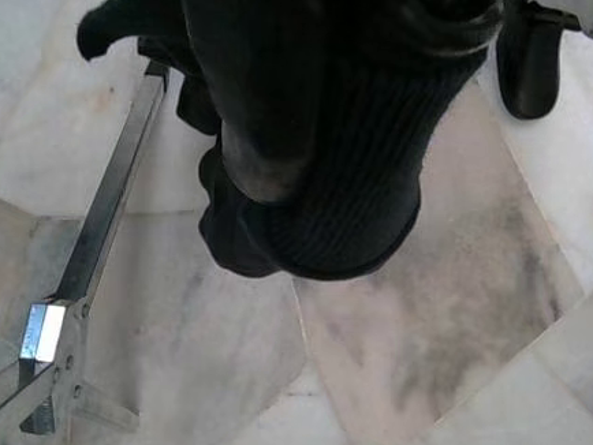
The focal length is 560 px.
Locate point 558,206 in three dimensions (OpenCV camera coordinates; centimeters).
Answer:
(31.2, -1.9, 66.0)

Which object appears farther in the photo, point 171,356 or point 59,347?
point 171,356

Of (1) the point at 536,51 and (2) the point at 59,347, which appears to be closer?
(2) the point at 59,347

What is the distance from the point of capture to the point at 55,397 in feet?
1.18

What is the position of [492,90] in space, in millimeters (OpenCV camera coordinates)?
(230, -155, 651)

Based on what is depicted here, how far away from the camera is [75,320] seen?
0.38m

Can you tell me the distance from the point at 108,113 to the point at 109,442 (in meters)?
0.41

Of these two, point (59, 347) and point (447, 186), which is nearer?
point (59, 347)

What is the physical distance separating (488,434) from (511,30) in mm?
490

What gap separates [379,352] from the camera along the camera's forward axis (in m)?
0.70

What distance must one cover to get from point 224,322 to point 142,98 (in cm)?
28.6

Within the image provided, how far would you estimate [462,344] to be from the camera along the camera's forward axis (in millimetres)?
692

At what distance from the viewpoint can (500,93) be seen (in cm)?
64.9

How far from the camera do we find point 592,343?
0.68 meters

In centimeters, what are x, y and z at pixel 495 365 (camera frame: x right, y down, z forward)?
(24.9, 17.9, 69.2)

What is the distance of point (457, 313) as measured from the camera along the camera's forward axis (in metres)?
0.69

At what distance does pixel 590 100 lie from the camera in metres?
0.65

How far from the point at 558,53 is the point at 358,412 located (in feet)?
1.59

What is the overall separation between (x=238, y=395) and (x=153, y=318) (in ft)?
0.47

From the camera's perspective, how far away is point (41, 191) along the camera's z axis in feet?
2.16

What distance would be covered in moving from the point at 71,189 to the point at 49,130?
7.3 centimetres
